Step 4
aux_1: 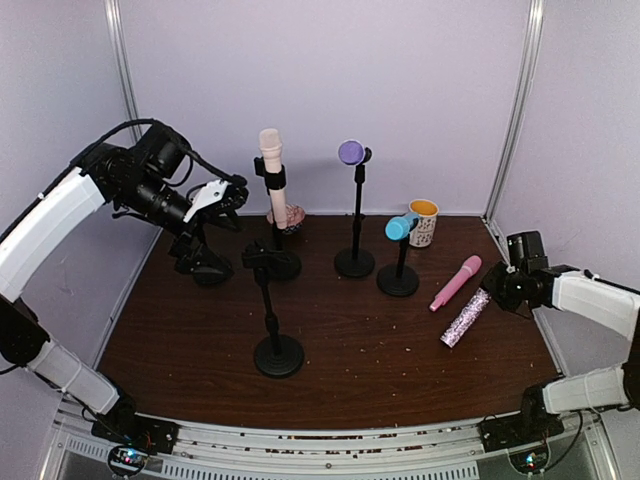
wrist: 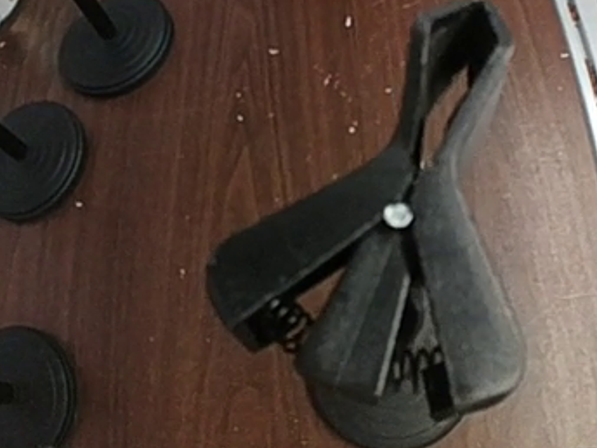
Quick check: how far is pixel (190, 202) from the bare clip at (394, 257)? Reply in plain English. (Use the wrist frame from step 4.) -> Roughly 0.369 m.
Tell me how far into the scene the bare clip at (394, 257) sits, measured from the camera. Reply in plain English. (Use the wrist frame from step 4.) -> Roughly 0.089 m.
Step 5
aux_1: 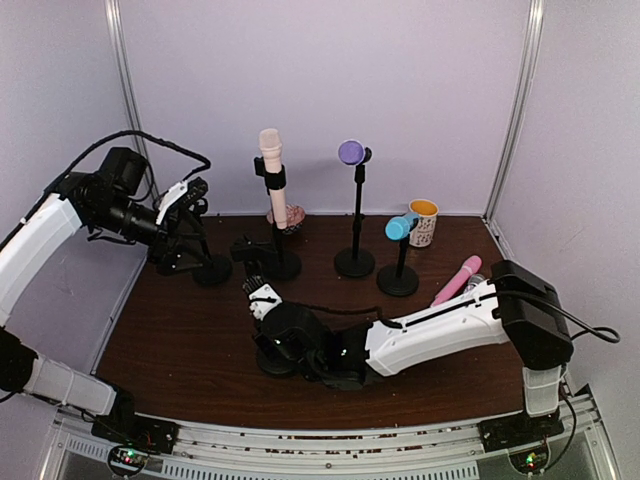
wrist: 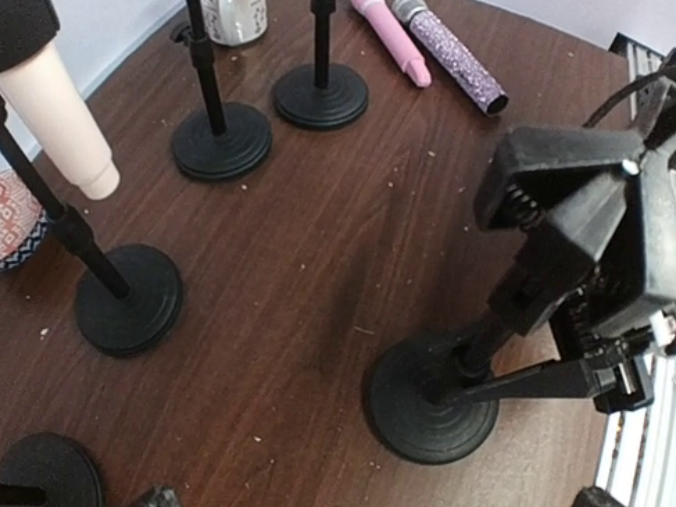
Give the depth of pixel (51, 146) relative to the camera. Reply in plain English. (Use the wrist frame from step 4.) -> Close to 0.462 m.
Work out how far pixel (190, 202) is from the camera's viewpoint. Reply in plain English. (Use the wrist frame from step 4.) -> Somewhere near 0.444 m.
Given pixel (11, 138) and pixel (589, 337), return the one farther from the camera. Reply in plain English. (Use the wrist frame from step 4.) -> Looks like pixel (11, 138).
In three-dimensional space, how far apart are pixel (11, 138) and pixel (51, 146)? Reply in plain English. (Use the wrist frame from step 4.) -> ~0.036 m
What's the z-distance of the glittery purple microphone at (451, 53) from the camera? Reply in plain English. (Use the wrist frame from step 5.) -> Close to 0.554 m.
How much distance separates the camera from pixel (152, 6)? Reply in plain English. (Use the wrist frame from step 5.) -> Maybe 0.636 m.
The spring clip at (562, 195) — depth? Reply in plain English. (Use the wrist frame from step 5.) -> Close to 0.125 m.
